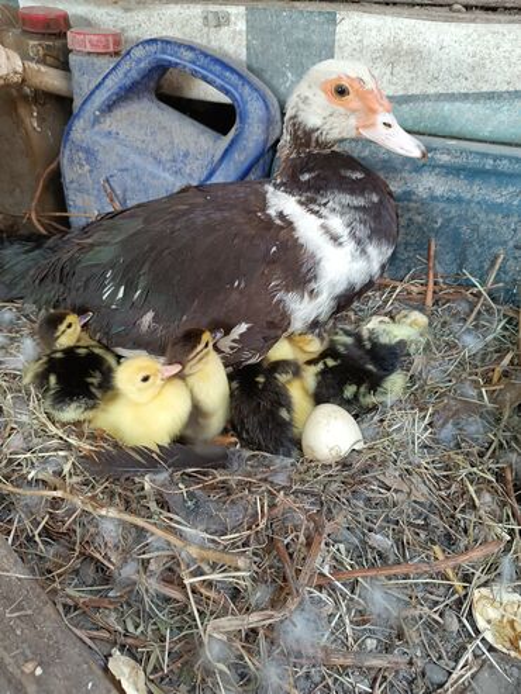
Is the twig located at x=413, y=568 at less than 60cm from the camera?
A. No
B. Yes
A
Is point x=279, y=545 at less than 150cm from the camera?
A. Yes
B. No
A
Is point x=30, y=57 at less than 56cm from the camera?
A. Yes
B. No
B
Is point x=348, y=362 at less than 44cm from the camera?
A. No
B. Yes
A
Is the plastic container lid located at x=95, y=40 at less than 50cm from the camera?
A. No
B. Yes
A
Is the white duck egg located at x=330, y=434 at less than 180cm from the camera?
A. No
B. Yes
B
